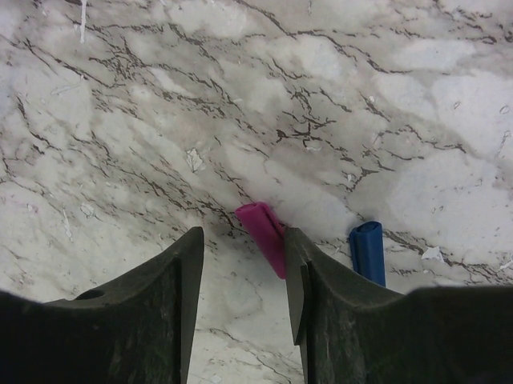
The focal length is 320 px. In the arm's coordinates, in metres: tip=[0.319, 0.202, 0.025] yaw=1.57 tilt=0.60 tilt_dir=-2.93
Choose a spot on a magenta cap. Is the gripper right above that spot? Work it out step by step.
Magenta cap: pixel (257, 218)
Where the gripper would land: (244, 230)
Error right in the image ~ 0.007 m
Error up in the image ~ 0.007 m
Image right, in the arm's axes = (cos(yaw), sin(yaw)) = (cos(1.57), sin(1.57)) = (0.001, 1.000)
Image up, in the arm's axes = (-sin(yaw), cos(yaw)) = (-1.000, 0.001)
Move = error right * image right + error up * image up = 0.007 * (0.001, 1.000) + 0.007 * (-1.000, 0.001) = (-0.007, 0.007) m
Target = tip + move = (0.319, 0.202) + (-0.007, 0.007) = (0.312, 0.209) m
Distance to move = sqrt((-0.007)**2 + 0.007**2) = 0.010 m
Lined up (within 0.02 m)? 0.010 < 0.02, so yes
